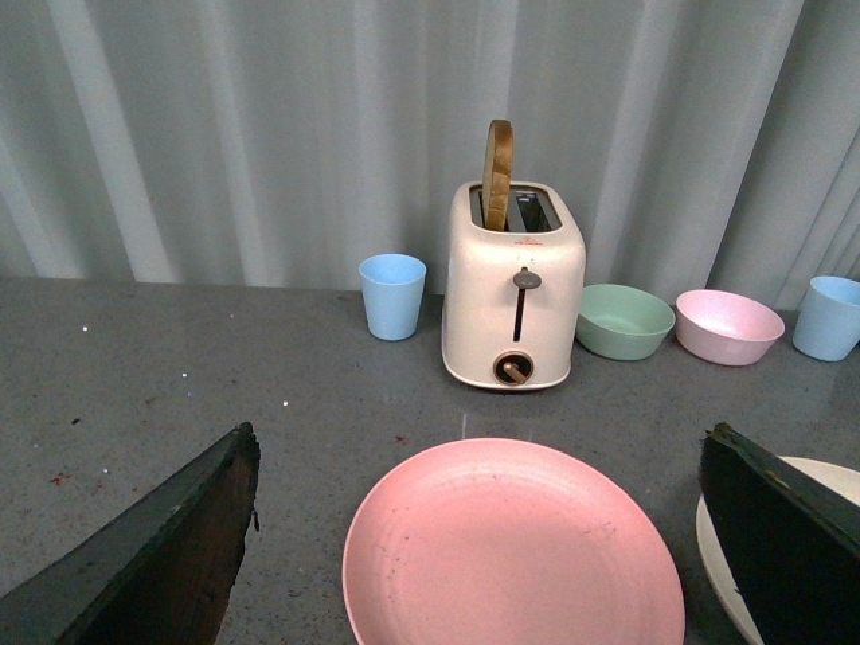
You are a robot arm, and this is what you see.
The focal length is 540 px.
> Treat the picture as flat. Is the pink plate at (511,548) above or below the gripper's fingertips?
below
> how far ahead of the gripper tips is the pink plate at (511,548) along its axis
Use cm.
roughly 19.4cm
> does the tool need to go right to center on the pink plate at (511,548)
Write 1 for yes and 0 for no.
1
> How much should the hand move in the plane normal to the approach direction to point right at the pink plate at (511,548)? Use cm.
5.4cm right and 28.0cm down
